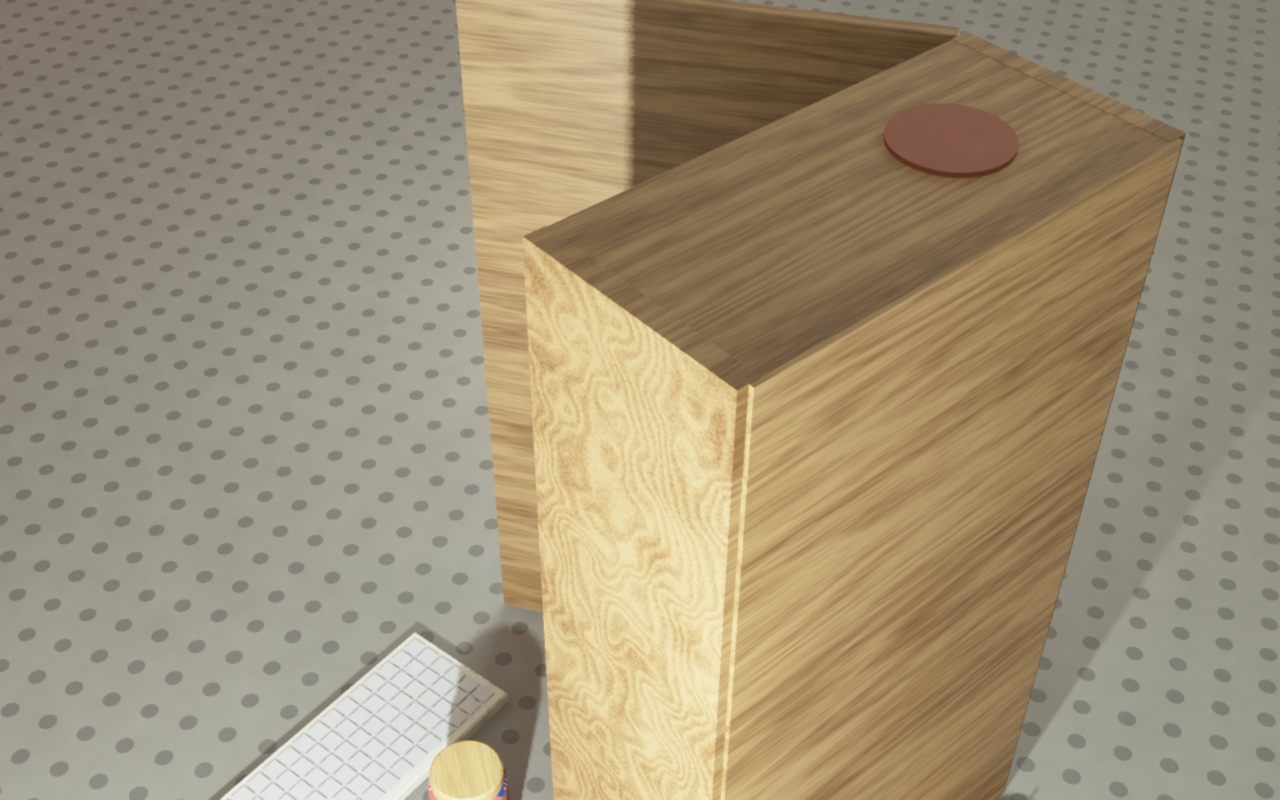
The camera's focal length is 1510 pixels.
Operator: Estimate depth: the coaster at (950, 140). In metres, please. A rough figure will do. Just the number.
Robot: 1.0
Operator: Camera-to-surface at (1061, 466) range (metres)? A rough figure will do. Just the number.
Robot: 1.1
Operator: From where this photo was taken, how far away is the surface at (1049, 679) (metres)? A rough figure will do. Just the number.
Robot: 1.5
